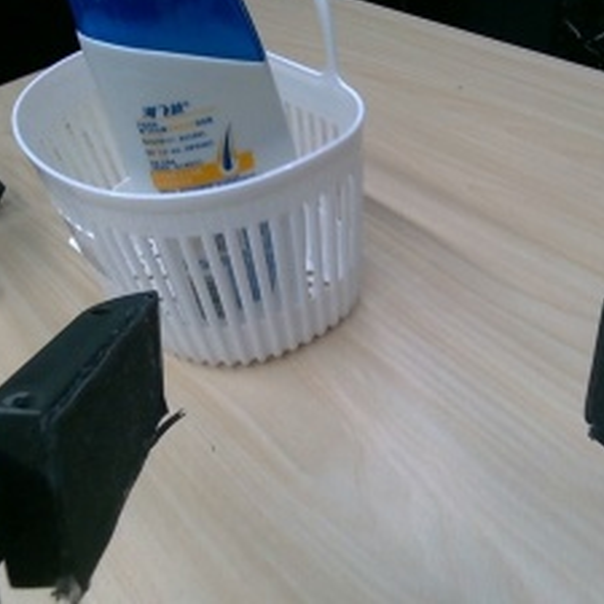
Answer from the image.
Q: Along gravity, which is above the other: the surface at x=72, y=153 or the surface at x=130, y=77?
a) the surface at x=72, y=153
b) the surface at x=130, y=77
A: b)
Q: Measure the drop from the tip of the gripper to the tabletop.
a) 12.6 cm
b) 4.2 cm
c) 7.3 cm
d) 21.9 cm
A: a)
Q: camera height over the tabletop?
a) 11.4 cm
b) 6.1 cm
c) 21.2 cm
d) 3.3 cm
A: c)
